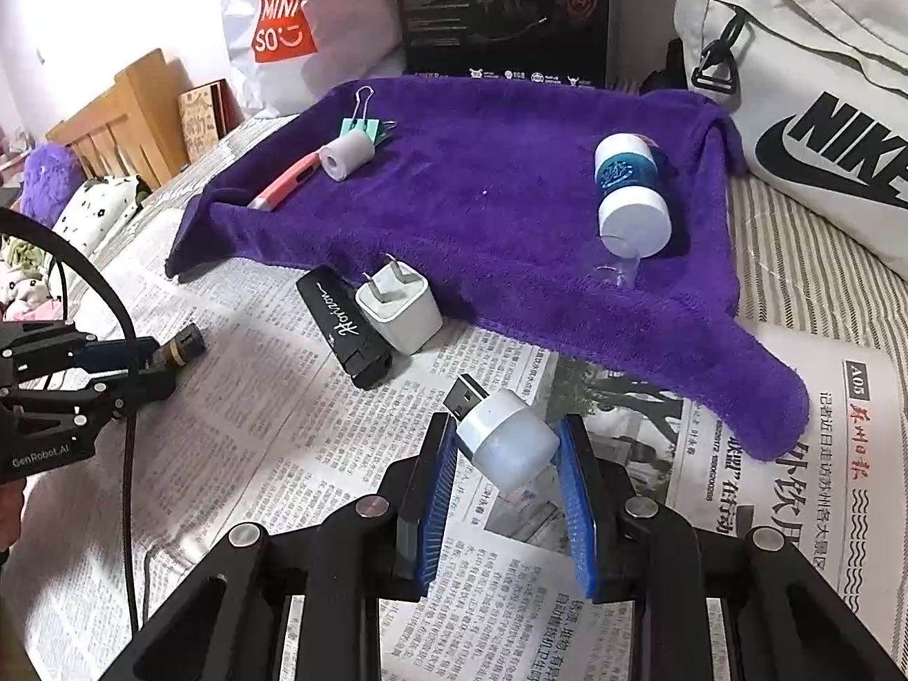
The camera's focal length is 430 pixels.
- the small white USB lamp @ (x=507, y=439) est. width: 0.9in.
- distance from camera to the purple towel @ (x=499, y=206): 9.6in.
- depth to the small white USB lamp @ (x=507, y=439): 4.1in.
